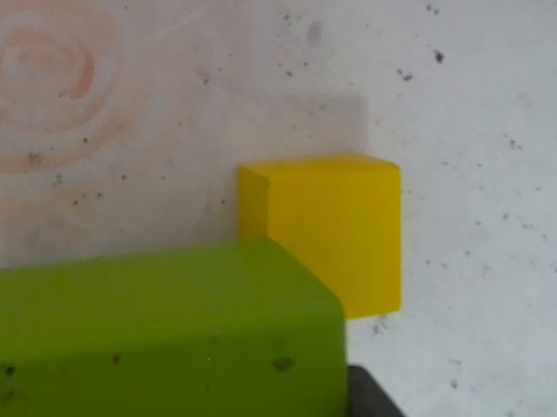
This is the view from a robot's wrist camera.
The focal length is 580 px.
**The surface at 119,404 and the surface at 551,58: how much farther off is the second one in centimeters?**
My estimate is 7.8cm.

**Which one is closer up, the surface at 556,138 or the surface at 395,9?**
Looks like the surface at 395,9.

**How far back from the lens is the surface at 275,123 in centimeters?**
It's 13.2cm away.

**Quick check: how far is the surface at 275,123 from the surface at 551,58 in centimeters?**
Around 7.7cm.

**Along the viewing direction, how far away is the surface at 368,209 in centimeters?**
It's 12.9cm away.

